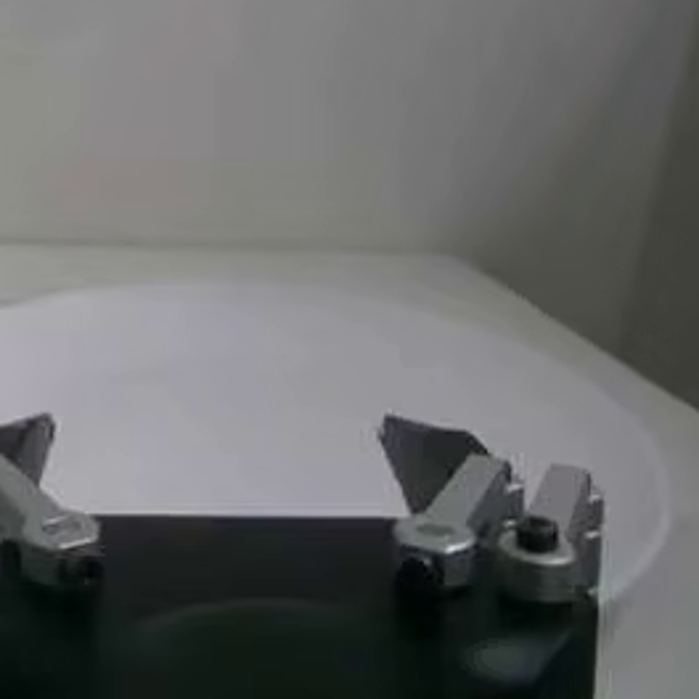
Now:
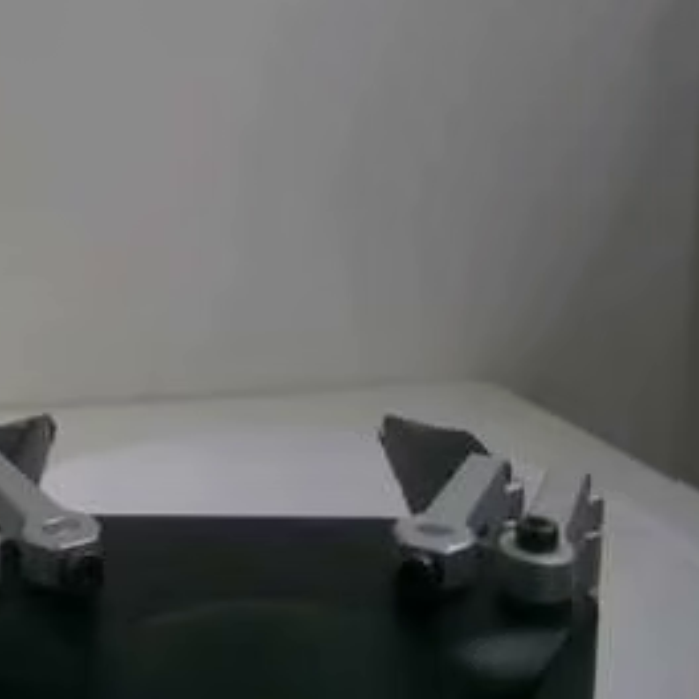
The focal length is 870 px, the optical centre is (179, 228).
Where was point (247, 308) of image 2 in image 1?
[230, 166]
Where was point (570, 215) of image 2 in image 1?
[553, 105]
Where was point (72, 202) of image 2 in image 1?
[67, 44]
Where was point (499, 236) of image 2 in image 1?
[482, 119]
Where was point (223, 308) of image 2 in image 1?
[207, 164]
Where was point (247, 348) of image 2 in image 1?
[226, 205]
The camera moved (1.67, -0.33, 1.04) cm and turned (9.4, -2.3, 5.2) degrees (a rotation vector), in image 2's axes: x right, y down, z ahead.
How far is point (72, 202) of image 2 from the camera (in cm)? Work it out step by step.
Same point in image 1: (67, 44)
Lens distortion: small
With the camera's turn undone = (67, 44) rotated by (-9.4, 2.3, -5.2) degrees = (95, 199)
Disparity in x = 95 - 72 = 23 px
Pixels from centre = 95 - 179 = -84 px
Depth = (focal length * move right - pixels from centre * move ahead) / disparity = (870 * 1.67 - (-84) * 1.04) / 23 = (1452.9 - (-87.36)) / 23 = 1540.26 / 23 = 67.0 cm
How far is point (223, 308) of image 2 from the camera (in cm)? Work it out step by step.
Same point in image 1: (207, 164)
Lens distortion: small
With the camera's turn undone = (207, 164) rotated by (-9.4, 2.3, -5.2) degrees = (243, 303)
Disparity in x = 243 - 223 = 20 px
Pixels from centre = 243 - 179 = 64 px
Depth = (focal length * move right - pixels from centre * move ahead) / disparity = (870 * 1.67 - 64 * 1.04) / 20 = (1452.9 - 66.56) / 20 = 1386.34 / 20 = 69.3 cm
